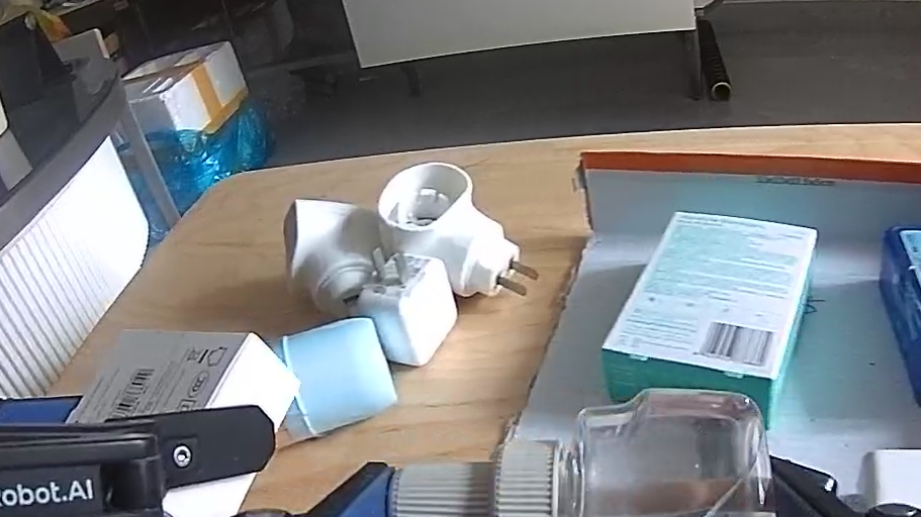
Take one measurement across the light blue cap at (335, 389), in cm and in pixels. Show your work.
Actual size ≈ 4.2 cm
Endpoints: (318, 326), (346, 425)
Apparent size = √((346 − 318)² + (425 − 326)²) = 103 px
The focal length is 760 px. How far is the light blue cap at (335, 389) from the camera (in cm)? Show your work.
Depth = focal length × actual size / apparent size = 760 × 4.2 / 103 = 31.0 cm
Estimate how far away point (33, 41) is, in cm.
65.7
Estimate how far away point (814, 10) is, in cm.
148.0
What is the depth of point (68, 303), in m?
0.598
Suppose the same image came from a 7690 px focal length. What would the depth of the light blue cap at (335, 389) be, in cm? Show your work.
Depth = focal length × actual size / apparent size = 7690 × 4.2 / 103 = 313.6 cm
